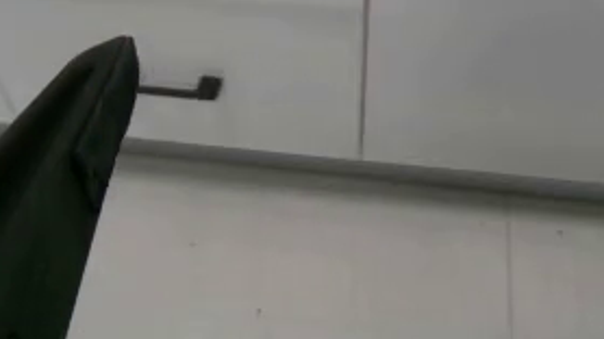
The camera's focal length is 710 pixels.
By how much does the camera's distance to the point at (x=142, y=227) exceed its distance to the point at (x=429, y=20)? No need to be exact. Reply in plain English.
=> The point at (x=142, y=227) is more remote from the camera than the point at (x=429, y=20) by 0.26 m.
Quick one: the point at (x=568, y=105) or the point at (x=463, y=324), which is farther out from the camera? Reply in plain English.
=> Out of the point at (x=463, y=324) and the point at (x=568, y=105), the one further from the camera is the point at (x=463, y=324).
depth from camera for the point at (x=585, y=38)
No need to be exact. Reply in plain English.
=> Seen from the camera, the point at (x=585, y=38) lies at a depth of 0.56 m.
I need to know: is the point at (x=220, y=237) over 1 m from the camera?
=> No.
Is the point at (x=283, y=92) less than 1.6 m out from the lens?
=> Yes.
